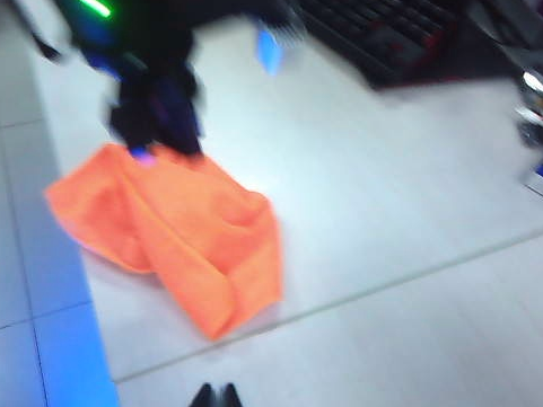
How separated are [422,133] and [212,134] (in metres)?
0.245

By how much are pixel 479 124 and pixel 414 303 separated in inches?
10.68

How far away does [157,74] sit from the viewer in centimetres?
28.6

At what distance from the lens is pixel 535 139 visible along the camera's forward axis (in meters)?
0.613

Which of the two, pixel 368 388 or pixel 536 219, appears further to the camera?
pixel 536 219

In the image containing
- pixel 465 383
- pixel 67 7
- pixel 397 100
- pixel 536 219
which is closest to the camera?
pixel 67 7

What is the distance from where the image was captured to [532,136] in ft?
2.017

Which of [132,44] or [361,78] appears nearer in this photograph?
[132,44]

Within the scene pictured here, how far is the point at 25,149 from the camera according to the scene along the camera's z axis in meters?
1.537

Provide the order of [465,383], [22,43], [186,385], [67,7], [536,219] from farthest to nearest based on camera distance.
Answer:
[22,43], [536,219], [465,383], [186,385], [67,7]

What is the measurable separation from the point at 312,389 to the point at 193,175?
0.215 metres

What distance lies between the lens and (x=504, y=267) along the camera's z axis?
19.93 inches

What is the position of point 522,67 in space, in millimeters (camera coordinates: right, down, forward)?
(331, -181, 682)

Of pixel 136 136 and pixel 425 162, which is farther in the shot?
pixel 425 162

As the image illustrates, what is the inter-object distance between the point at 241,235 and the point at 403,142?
0.804 feet

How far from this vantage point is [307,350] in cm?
42.9

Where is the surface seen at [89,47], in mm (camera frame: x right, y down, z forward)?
(-101, -87, 283)

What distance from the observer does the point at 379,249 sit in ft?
1.634

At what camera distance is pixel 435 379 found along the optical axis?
1.414 ft

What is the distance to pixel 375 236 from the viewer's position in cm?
50.6

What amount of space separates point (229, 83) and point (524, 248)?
366 millimetres

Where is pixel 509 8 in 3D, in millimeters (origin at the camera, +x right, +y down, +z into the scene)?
(312, -256, 673)

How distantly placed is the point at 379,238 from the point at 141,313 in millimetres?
235
